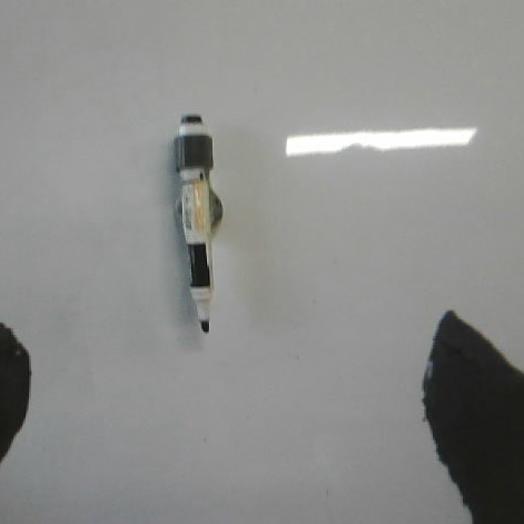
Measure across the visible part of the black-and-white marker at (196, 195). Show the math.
Physical size ≈ 13.5 cm
Edges: (191, 114), (206, 332)
Apparent size = sqrt((206 - 191)^2 + (332 - 114)^2) = 219 px
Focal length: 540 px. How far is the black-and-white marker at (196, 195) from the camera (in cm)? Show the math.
Depth = focal length * physical size / apparent size = 540 * 13.5 / 219 = 33.3 cm
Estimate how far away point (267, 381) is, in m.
0.368
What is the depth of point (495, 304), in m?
0.356
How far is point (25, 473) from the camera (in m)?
0.384
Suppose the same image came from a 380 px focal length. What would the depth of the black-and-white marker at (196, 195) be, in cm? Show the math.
Depth = focal length * physical size / apparent size = 380 * 13.5 / 219 = 23.4 cm
